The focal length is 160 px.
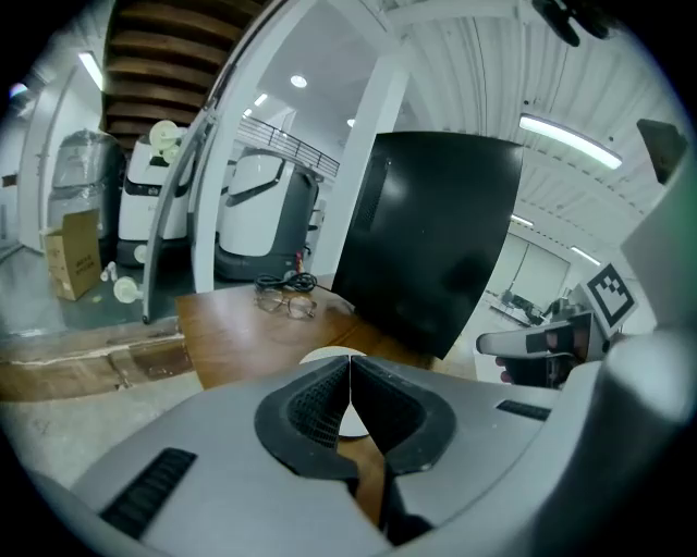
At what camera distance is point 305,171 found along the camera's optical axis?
4.076 ft

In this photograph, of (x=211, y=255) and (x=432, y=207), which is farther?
(x=211, y=255)

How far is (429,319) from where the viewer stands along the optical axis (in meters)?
0.339

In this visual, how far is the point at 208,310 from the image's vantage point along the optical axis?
0.299 meters

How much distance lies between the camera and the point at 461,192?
273 millimetres

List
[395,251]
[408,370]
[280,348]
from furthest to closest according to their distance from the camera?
[395,251], [280,348], [408,370]

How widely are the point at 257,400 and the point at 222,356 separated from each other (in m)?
0.248

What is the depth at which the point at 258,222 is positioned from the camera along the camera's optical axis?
1.141 meters

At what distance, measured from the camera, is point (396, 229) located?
1.213 ft

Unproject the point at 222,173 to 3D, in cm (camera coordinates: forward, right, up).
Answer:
(63.3, -63.5, 52.9)

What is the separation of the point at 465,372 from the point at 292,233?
1.446m

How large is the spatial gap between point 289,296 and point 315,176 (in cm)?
132.4

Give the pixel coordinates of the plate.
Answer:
(321,355)

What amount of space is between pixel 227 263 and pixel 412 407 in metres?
1.438

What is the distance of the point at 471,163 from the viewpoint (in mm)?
250

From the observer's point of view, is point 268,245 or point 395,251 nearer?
point 395,251

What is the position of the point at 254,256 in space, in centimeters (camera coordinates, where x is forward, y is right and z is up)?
(119.7, -74.0, 16.8)

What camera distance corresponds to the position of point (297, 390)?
64mm
